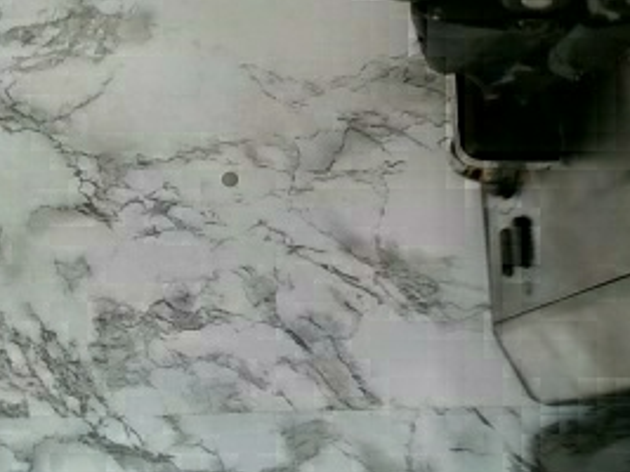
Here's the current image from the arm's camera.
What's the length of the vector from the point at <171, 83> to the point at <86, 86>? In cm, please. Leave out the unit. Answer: 3.2
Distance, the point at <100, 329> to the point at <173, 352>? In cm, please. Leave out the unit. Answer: 2.7
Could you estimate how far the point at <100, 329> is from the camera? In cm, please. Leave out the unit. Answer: 26.6
